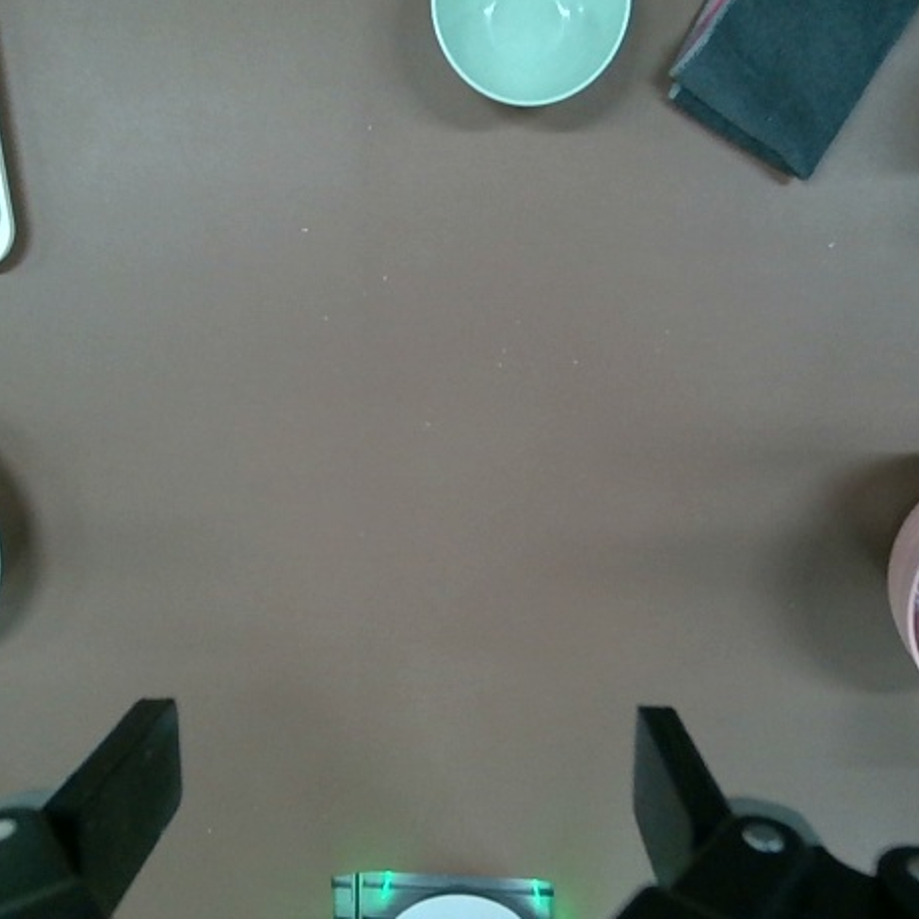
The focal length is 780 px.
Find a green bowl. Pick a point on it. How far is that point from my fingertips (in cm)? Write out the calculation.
Where the fingertips would meet: pixel (413, 723), depth ≈ 16.4 cm
Green bowl: pixel (528, 27), depth ≈ 51.2 cm
Ahead = object depth - fingertip depth = 51.2 - 16.4 = 34.8 cm
Right of the fingertips ≈ 5.3 cm
Down from the fingertips ≈ -33.4 cm
Straight-line distance = √(ahead² + right² + down²) = √(34.8² + 5.3² + (-33.4)²) = 48.5 cm
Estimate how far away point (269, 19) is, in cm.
52.0
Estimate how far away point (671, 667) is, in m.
0.632
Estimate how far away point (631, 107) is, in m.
0.529
